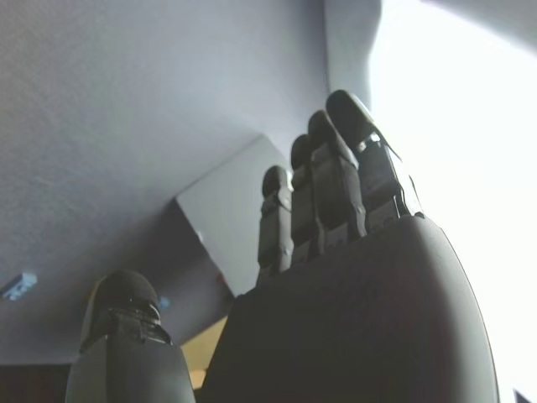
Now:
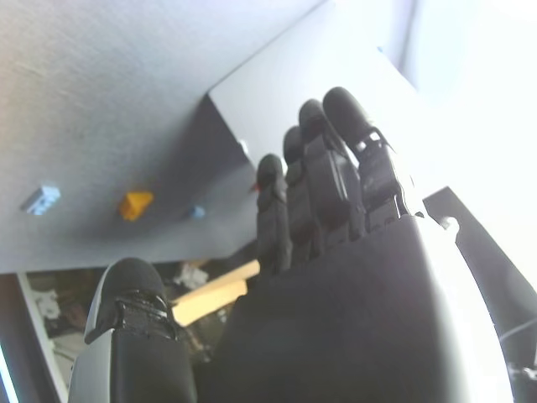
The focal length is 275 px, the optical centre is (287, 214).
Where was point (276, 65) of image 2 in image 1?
[226, 178]
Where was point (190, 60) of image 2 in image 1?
[161, 176]
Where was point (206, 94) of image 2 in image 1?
[174, 198]
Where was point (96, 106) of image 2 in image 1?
[84, 208]
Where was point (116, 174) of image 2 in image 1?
[90, 263]
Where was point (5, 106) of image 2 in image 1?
[14, 207]
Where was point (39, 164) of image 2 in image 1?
[26, 253]
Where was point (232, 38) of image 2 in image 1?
[194, 161]
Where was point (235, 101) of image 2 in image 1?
[195, 203]
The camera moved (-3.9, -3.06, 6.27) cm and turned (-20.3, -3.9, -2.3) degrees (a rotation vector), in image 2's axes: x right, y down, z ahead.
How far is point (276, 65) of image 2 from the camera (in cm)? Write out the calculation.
Same point in image 1: (226, 178)
Lens distortion: small
Without the rotation = (226, 178) rotated by (20.3, 3.9, 2.3) degrees = (243, 68)
Disparity in x = 243 − 276 = -33 px
Pixels from centre = 243 − 287 = -44 px
Depth = (focal length × move right − pixels from centre × move ahead) ÷ disparity = (275 × (-3.9) − (-44) × 6.27) ÷ (-33) = (-1072.5 − (-275.88)) ÷ (-33) = -796.62 ÷ (-33) = 24.1 cm
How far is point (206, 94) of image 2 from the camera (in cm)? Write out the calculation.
Same point in image 1: (174, 198)
Lens distortion: small
Without the rotation = (174, 198) rotated by (20.3, 3.9, 2.3) degrees = (189, 91)
Disparity in x = 189 − 206 = -17 px
Pixels from centre = 189 − 287 = -98 px
Depth = (focal length × move right − pixels from centre × move ahead) ÷ disparity = (275 × (-3.9) − (-98) × 6.27) ÷ (-17) = (-1072.5 − (-614.46)) ÷ (-17) = -458.04 ÷ (-17) = 26.9 cm
